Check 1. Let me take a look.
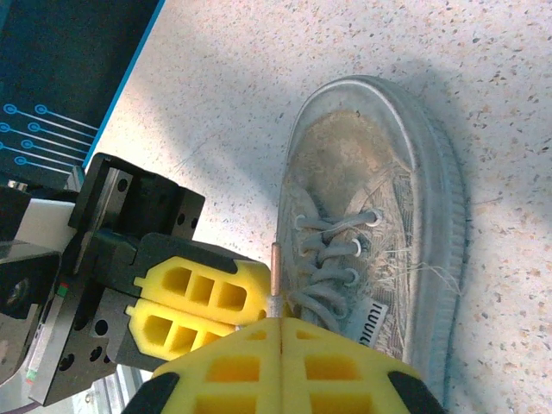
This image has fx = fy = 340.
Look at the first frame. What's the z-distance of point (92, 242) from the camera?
13.9 cm

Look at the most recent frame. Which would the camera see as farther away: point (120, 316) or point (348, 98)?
Point (348, 98)

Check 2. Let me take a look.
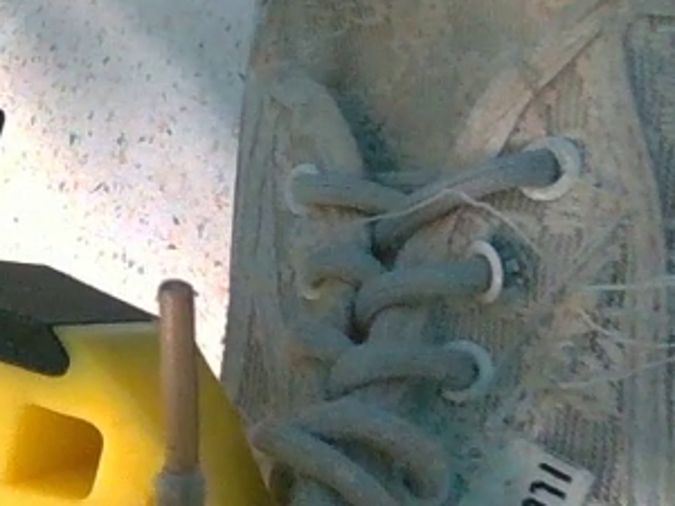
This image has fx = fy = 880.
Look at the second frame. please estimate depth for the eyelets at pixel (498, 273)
12.7 cm

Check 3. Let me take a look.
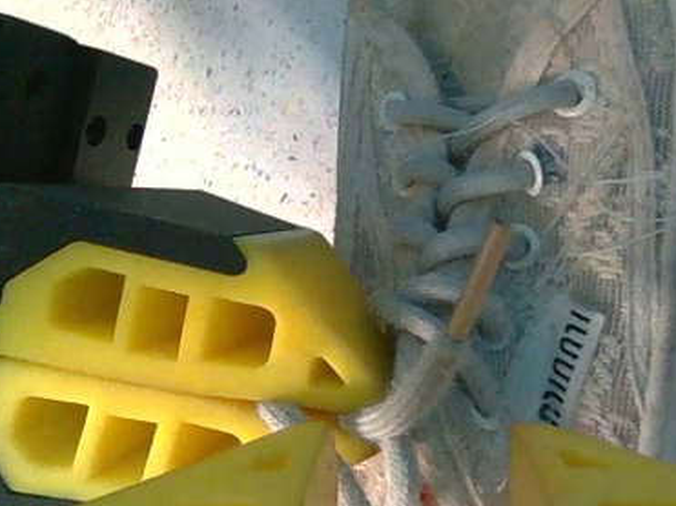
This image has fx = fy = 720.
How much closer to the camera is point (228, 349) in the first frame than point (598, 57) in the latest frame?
5.2 cm

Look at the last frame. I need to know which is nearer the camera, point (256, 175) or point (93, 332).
Point (93, 332)

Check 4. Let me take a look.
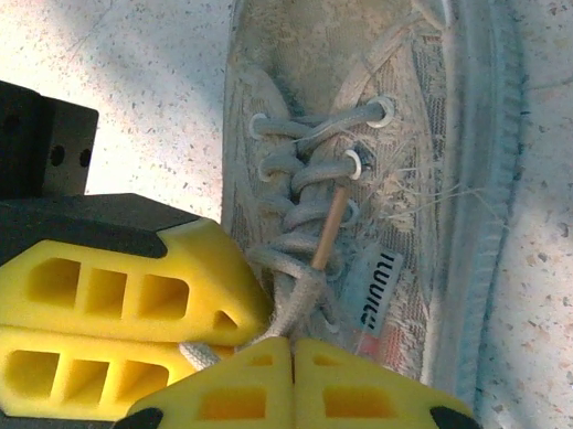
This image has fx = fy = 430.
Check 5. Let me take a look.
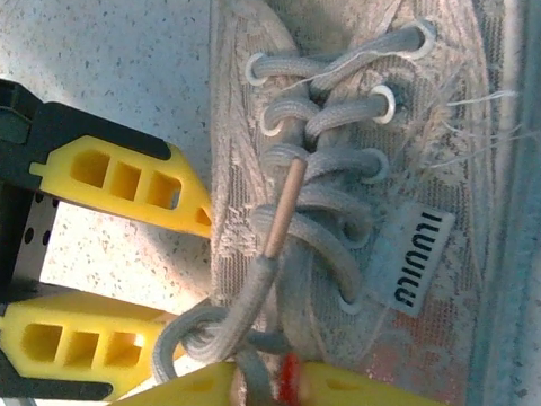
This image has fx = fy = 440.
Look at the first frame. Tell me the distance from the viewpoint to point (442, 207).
15.9 cm

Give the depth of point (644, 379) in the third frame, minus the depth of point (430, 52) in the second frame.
-3.4 cm

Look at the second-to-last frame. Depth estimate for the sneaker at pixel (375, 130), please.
12.3 cm

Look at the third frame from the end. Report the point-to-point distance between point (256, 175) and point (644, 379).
18.0 cm

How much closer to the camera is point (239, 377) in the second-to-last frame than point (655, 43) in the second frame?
5.0 cm

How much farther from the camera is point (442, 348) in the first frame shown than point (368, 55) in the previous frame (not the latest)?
4.0 cm

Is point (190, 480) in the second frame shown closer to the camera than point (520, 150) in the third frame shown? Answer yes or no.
Yes

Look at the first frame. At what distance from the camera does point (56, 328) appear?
13.5 cm

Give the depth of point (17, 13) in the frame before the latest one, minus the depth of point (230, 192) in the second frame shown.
14.6 cm

